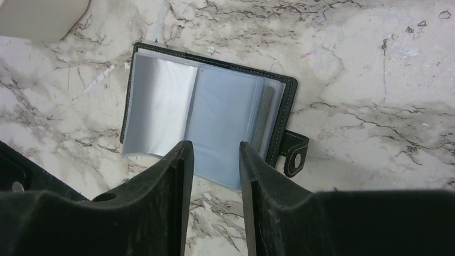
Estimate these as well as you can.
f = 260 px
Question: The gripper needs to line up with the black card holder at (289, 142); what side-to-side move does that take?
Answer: 0.057 m right

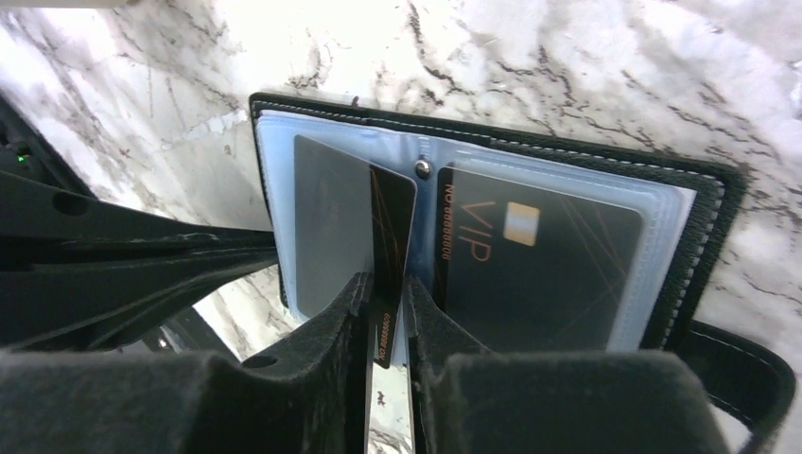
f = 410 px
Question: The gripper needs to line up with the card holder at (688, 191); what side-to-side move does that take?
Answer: 0.069 m right

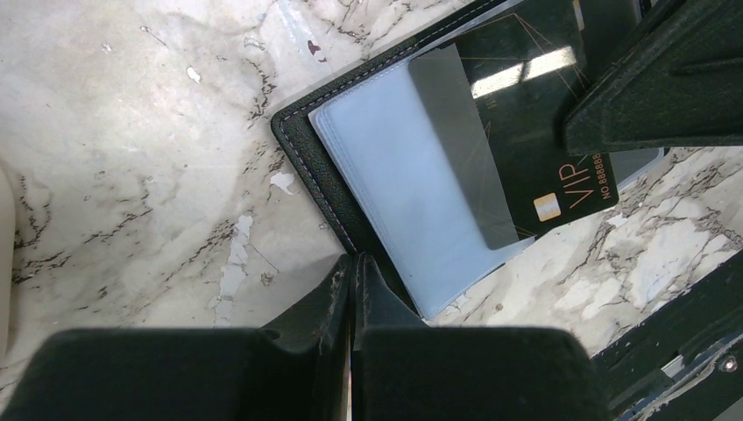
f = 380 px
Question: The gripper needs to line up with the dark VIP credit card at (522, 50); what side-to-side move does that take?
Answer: 0.059 m right

